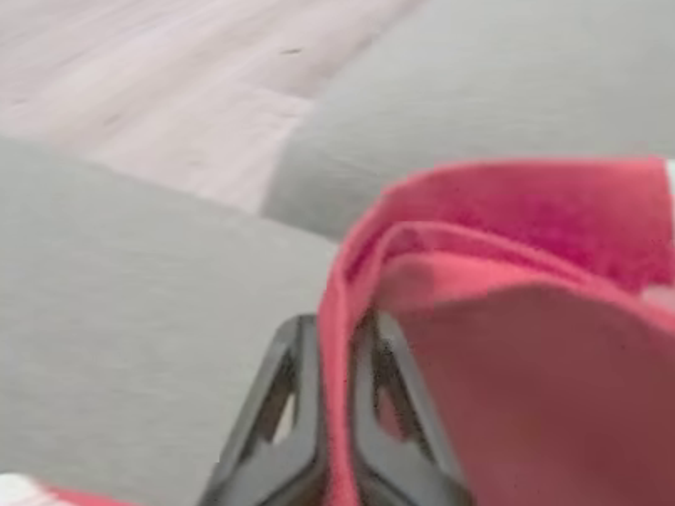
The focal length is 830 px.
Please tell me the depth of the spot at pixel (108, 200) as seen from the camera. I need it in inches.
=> Roughly 16.3 in.
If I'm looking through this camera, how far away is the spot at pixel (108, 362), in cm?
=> Maybe 30.8 cm.
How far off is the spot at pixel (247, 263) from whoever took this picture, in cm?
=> I'd estimate 37.0 cm.
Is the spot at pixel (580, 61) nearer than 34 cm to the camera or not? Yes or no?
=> no
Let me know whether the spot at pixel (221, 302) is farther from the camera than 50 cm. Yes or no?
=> no
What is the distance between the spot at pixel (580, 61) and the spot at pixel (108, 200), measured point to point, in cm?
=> It comes to 33.2 cm.
